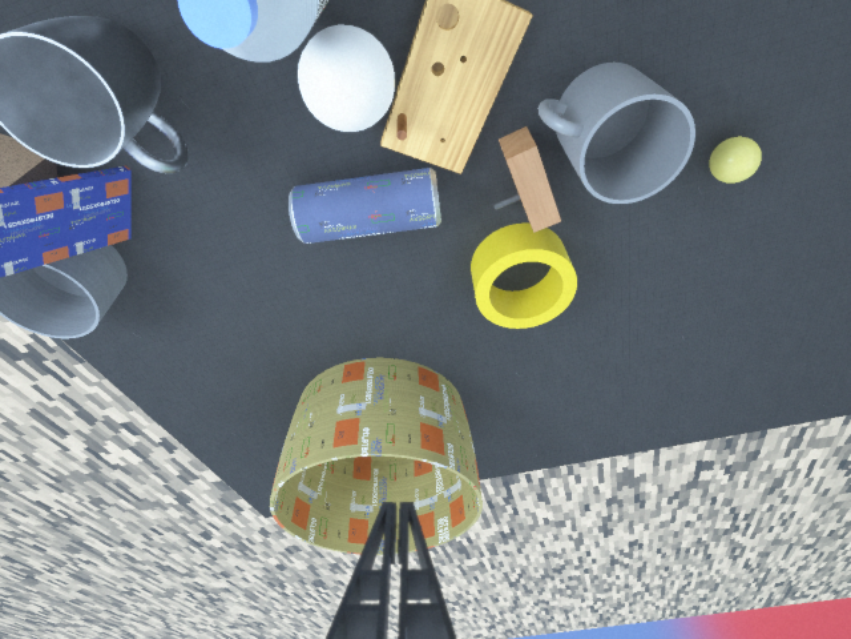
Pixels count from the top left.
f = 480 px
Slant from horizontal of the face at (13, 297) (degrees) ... 90 deg
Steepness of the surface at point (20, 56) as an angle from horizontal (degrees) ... 87 deg
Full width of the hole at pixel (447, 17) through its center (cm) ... 1.7 cm
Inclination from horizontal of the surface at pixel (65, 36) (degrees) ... 90 deg
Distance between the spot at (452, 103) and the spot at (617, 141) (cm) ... 15.5 cm
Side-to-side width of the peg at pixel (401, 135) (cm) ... 0.8 cm
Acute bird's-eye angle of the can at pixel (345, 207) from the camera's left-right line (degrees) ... 7 deg
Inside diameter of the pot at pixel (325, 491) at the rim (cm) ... 25.1 cm
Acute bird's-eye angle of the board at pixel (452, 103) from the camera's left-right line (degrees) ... 69 deg
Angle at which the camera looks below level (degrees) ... 48 deg
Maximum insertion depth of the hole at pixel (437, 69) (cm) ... 1.3 cm
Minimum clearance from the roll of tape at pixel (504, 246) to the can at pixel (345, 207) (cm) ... 6.4 cm
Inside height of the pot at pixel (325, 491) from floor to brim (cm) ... 14.1 cm
